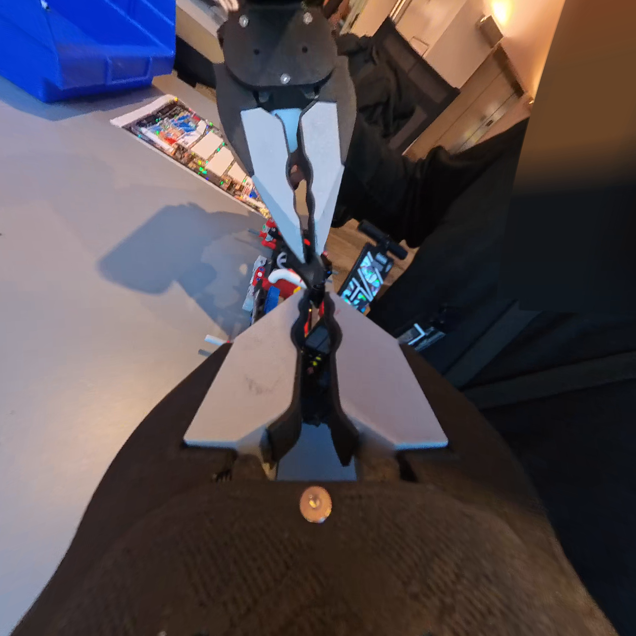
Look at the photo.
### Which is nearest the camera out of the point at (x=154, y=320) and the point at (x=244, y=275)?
The point at (x=154, y=320), I think.

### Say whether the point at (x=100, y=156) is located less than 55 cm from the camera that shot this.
yes

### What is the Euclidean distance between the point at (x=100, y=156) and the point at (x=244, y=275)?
I get 17.2 cm.

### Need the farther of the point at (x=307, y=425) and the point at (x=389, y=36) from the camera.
Probably the point at (x=389, y=36).

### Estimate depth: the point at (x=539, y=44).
Roughly 419.0 cm from the viewpoint.

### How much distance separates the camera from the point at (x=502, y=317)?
Somewhere near 22.1 cm.

